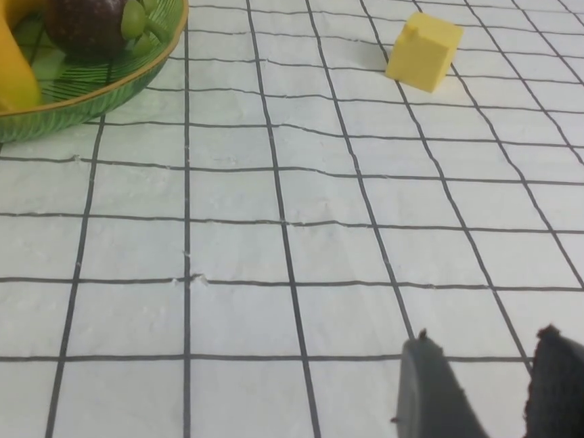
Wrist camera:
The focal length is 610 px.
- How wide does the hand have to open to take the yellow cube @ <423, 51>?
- Maybe 3.9 centimeters.
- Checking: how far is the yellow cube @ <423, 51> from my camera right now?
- 40.0 centimeters from the camera.
